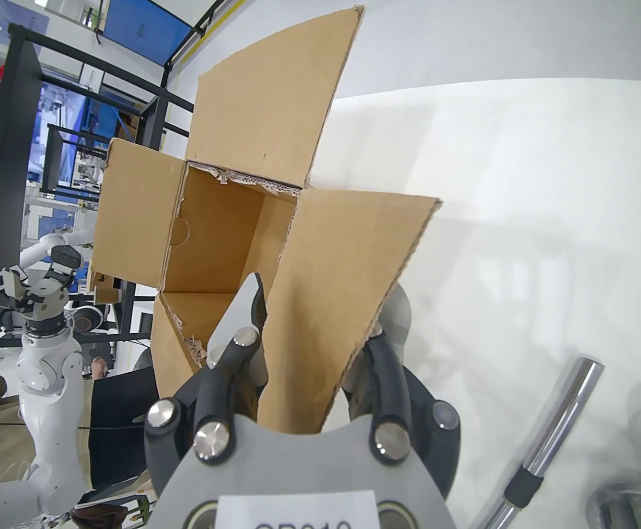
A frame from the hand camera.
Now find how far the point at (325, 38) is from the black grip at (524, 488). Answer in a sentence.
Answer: Measured in 3D, the distance from the black grip at (524, 488) to the point at (325, 38) is 37.7 cm.
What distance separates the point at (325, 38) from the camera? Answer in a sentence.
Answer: From the lens, the point at (325, 38) is about 15.8 cm away.
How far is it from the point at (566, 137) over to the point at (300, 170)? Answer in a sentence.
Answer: The actual distance between the point at (566, 137) and the point at (300, 170) is close to 23.0 cm.
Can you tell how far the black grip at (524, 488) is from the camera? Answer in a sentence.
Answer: The distance from the camera to the black grip at (524, 488) comes out to 17.9 cm.
